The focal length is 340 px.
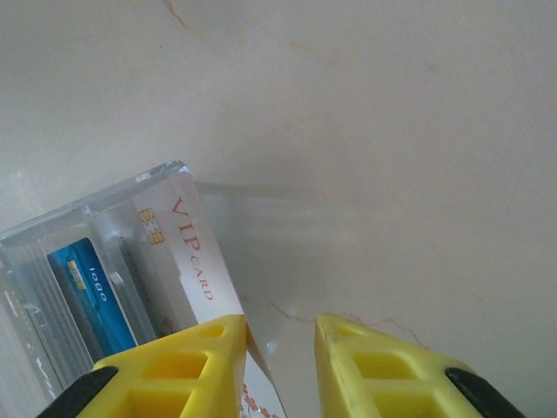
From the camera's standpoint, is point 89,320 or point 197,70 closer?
point 89,320

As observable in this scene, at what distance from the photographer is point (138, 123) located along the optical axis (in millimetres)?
151

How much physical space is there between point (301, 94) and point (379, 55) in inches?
1.50

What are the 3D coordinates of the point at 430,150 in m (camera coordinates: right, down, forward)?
(0.069, -0.027, 0.154)

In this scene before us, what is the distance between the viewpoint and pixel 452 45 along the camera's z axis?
0.150 meters

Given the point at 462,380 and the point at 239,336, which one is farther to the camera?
the point at 239,336

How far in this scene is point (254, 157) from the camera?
0.502 ft

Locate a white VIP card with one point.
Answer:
[187,252]

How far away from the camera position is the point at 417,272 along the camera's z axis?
159mm

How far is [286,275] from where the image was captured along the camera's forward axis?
0.518 ft

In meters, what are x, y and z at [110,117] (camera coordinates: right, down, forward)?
(-0.074, -0.040, 0.151)

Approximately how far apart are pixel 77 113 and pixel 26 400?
13.7 centimetres

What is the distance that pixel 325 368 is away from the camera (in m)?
0.077

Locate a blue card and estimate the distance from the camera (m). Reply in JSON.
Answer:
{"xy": [88, 292], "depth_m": 0.113}

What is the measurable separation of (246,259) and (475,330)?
0.375ft

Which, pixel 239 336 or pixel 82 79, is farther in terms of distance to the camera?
pixel 82 79

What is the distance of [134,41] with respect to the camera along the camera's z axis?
14.8cm

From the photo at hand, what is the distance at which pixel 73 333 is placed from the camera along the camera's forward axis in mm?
118

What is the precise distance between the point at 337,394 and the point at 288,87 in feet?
0.407
